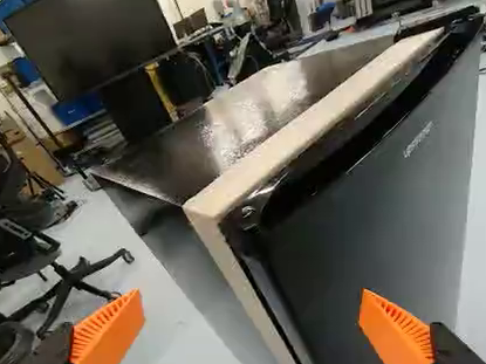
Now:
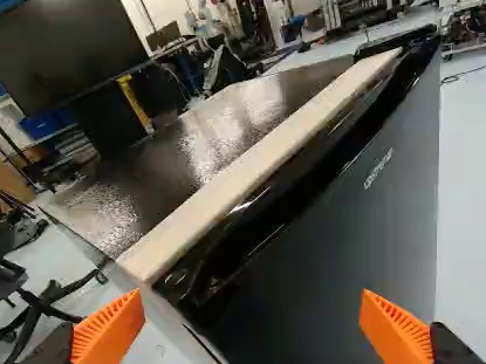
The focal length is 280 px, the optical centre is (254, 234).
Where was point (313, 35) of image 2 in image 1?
[342, 23]
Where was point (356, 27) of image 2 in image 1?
[388, 15]
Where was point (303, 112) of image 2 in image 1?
[346, 86]
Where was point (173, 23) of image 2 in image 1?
[201, 11]
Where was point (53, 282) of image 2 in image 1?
[82, 259]
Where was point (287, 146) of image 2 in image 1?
[333, 114]
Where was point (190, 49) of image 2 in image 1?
[216, 38]
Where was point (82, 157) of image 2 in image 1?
[109, 143]
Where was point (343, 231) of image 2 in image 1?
[381, 196]
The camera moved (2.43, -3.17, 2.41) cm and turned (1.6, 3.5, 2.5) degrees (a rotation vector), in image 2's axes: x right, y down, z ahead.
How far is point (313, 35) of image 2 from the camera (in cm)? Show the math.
Match in image 1: (342, 23)
Lens distortion: small
Without the rotation = (342, 23) rotated by (-1.6, -3.5, -2.5) degrees = (313, 35)
Parallax in x = 313 - 313 = 0 px, too small to triangulate
Depth by eye ≈ 617.9 cm
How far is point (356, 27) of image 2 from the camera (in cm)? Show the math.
Match in image 1: (388, 15)
Lens distortion: small
Without the rotation = (388, 15) rotated by (-1.6, -3.5, -2.5) degrees = (356, 28)
Parallax in y = 28 - 27 = 1 px, too small to triangulate
Depth by eye ≈ 524.1 cm
